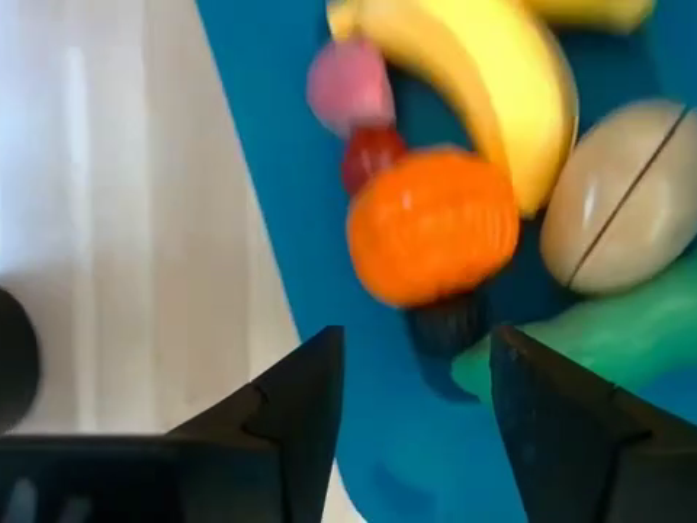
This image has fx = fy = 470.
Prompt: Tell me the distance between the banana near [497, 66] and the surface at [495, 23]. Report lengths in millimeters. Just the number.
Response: 12

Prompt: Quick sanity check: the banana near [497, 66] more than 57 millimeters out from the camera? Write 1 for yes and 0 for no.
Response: 1

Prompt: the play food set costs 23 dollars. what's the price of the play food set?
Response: 23 dollars

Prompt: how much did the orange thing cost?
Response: i can't tell what it cost just from the photo.

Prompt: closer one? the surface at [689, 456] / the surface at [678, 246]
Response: surface at [689, 456]

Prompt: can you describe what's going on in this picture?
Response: a black gripper is reaching over a bunch of colorful items that look like play food, sitting on a blue surface. there are yellow, orange, red, pink, green and beige pieces grouped together. a pale, shiny surface runs along the left side.

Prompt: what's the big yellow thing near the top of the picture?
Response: it looks like a toy banana.

